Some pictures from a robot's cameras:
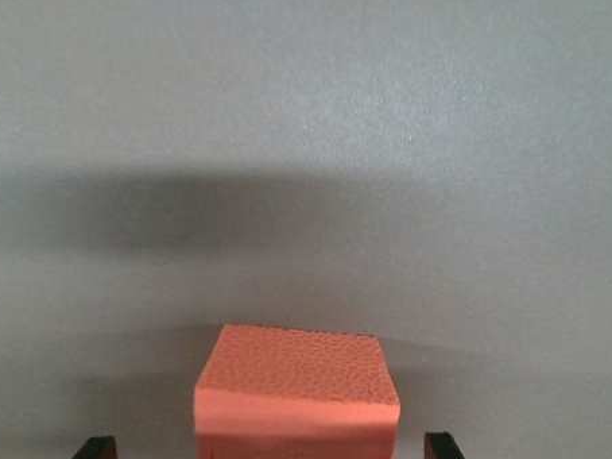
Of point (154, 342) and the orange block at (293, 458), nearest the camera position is the orange block at (293, 458).
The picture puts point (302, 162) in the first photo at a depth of 7 inches.
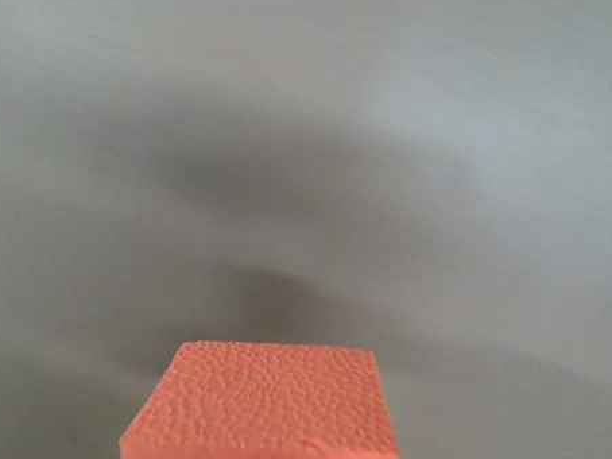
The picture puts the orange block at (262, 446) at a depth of 4 inches.
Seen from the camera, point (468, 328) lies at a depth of 9 inches.
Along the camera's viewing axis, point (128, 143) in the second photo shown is 9 inches out.
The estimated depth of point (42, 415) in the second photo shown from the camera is 11 inches.
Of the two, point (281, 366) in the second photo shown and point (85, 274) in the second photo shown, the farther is point (85, 274) in the second photo shown.
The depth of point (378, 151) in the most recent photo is 9 inches.
